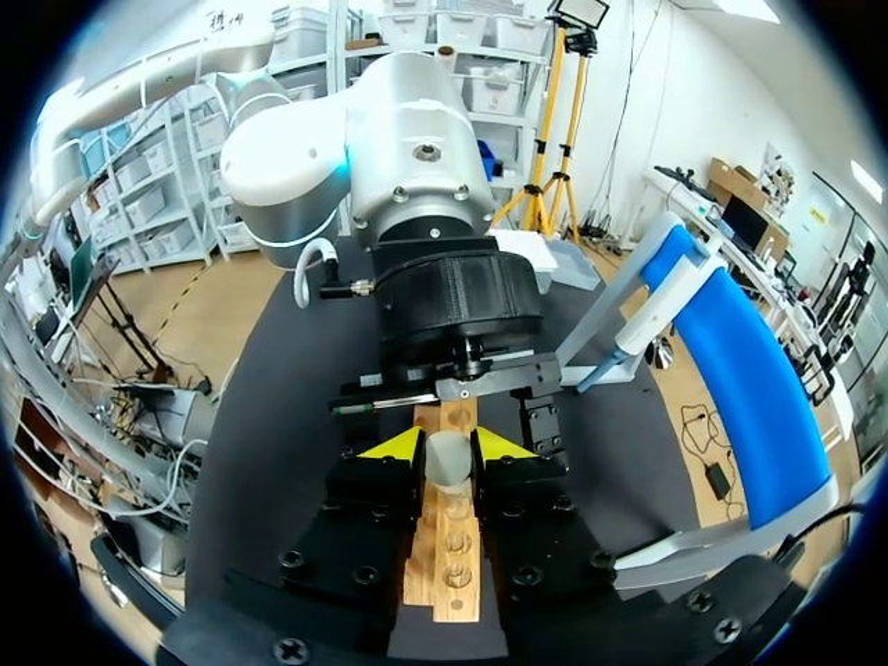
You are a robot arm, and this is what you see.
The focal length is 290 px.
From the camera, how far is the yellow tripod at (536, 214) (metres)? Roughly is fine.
That's 1.72 m.
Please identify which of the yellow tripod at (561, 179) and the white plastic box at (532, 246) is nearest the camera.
The white plastic box sits closer.
